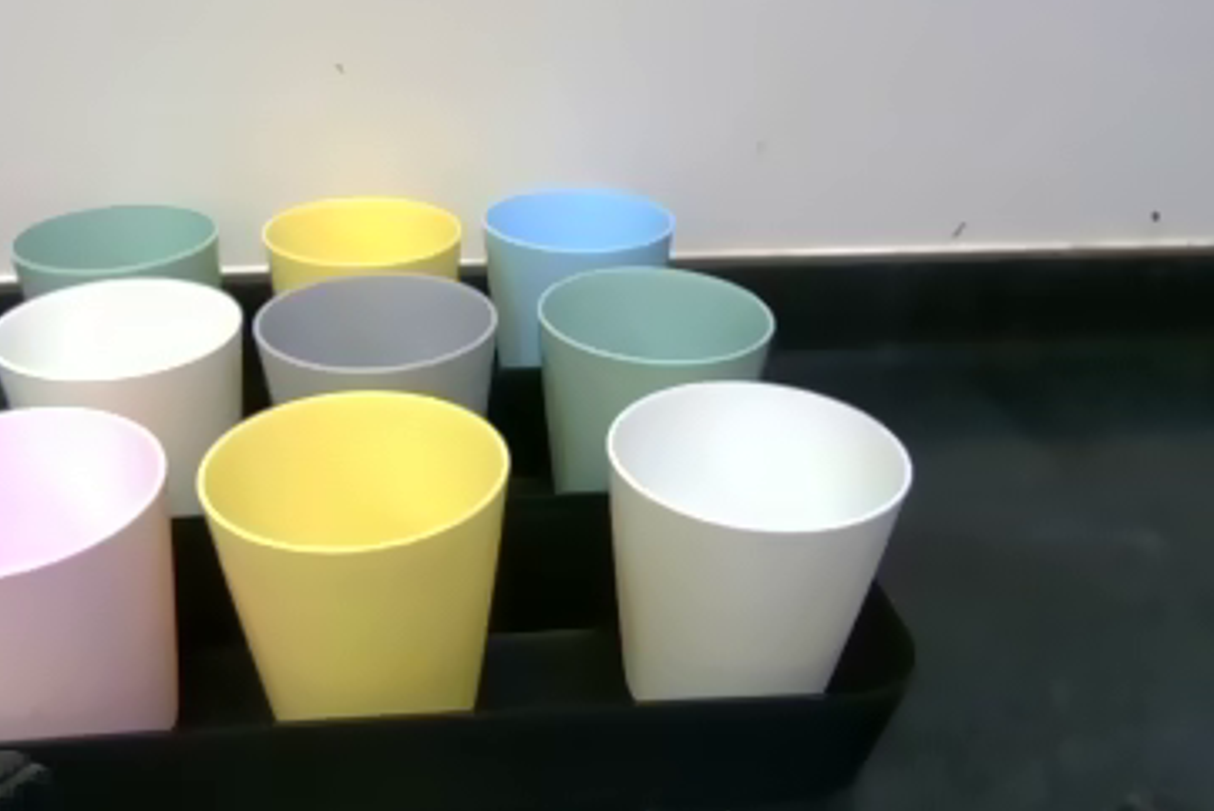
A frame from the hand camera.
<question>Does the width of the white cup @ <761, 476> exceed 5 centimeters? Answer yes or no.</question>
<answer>Yes.</answer>
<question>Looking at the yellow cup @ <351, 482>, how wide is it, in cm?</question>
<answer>Maybe 6.4 centimeters.</answer>
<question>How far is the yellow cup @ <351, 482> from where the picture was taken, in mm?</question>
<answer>Maybe 299 millimeters.</answer>
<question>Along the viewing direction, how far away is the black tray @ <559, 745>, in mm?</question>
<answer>277 millimeters.</answer>
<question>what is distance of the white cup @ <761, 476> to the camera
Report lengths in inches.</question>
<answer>Around 11.6 inches.</answer>
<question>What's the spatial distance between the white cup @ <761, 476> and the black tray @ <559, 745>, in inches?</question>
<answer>Around 3.6 inches, point to point.</answer>
